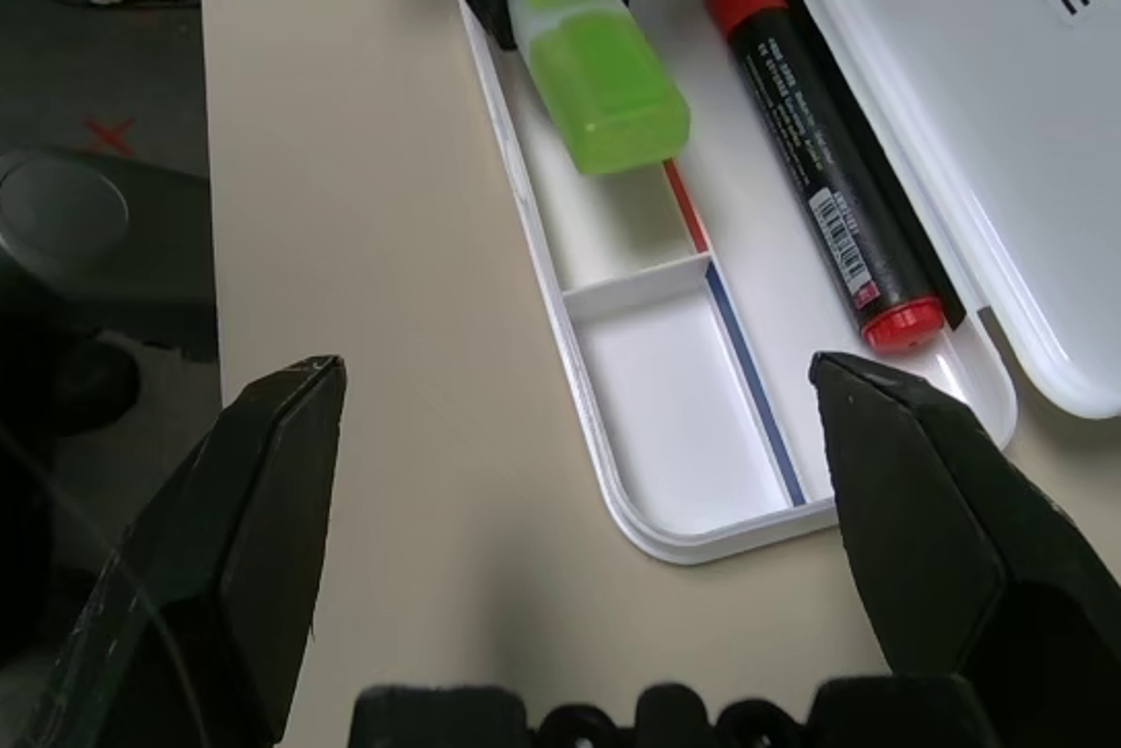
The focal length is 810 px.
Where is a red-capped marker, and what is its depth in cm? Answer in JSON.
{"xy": [893, 306], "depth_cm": 17.4}
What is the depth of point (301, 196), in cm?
22.4
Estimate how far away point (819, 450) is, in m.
0.18
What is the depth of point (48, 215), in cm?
37.0
